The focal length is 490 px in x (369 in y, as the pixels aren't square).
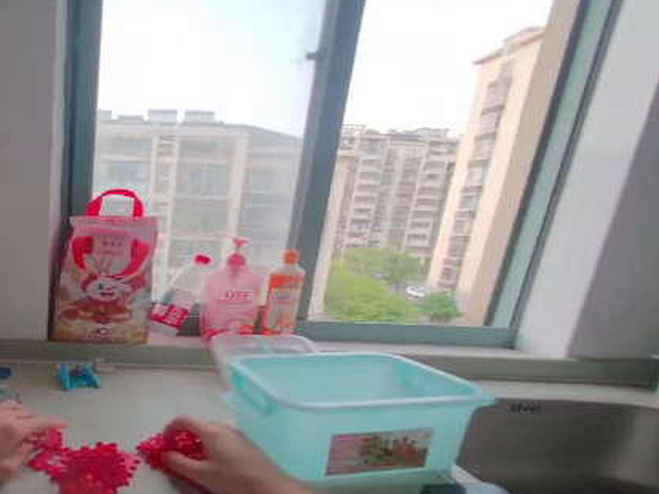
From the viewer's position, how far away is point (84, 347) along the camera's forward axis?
747 mm

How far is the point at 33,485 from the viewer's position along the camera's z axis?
37.7 centimetres

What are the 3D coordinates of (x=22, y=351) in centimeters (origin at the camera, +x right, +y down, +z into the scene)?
(-49.4, 22.9, 71.1)

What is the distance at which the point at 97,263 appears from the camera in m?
0.728

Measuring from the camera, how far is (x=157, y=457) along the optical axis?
1.559ft

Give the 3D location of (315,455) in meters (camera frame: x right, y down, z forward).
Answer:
(-0.008, 0.271, 0.499)

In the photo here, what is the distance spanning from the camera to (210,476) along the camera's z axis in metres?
0.430

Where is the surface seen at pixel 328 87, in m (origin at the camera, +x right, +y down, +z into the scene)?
(-0.013, -0.360, 0.971)

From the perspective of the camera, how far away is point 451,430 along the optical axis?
0.585 meters

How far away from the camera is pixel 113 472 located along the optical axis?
1.300 ft

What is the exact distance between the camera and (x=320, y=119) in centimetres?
97.7

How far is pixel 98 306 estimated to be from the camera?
2.437 feet
